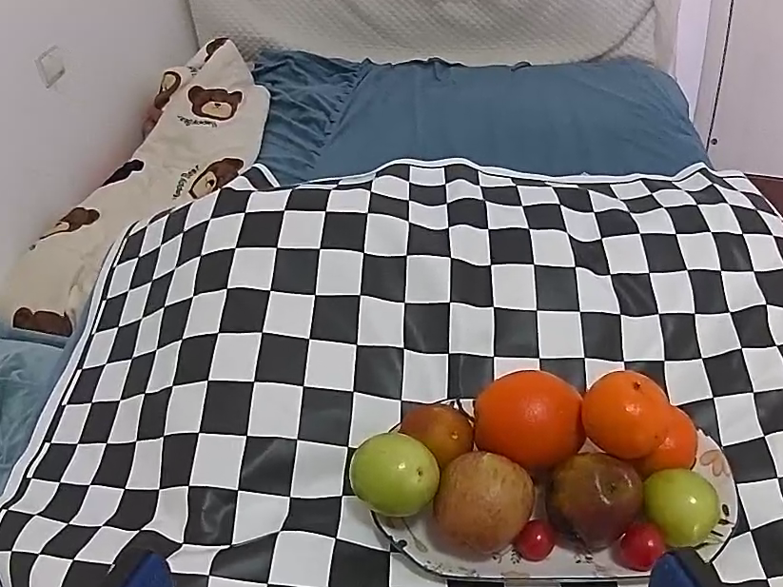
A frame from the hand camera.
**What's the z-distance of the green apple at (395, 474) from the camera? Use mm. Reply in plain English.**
The depth is 355mm.

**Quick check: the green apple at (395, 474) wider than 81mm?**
No

